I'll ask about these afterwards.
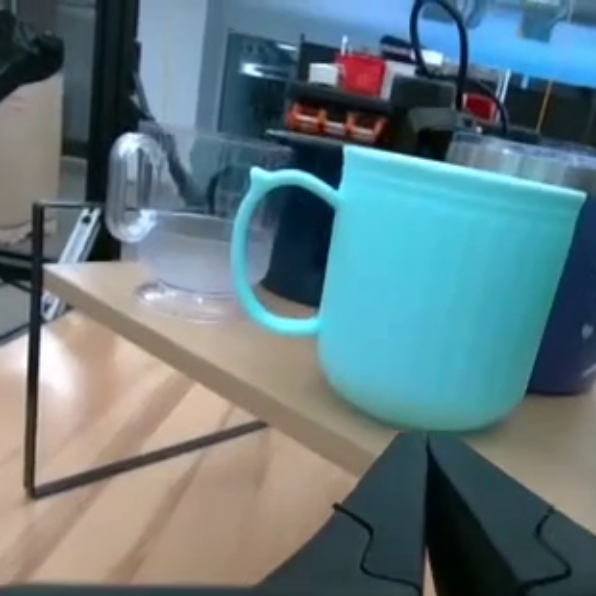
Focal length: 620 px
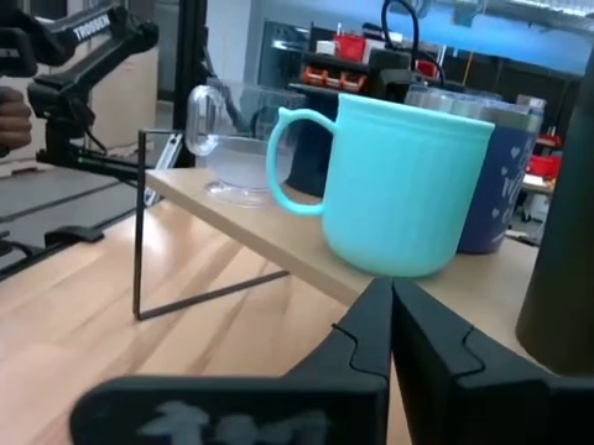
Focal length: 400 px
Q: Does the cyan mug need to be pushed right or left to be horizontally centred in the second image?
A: Left.
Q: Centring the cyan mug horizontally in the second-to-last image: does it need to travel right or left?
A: Left.
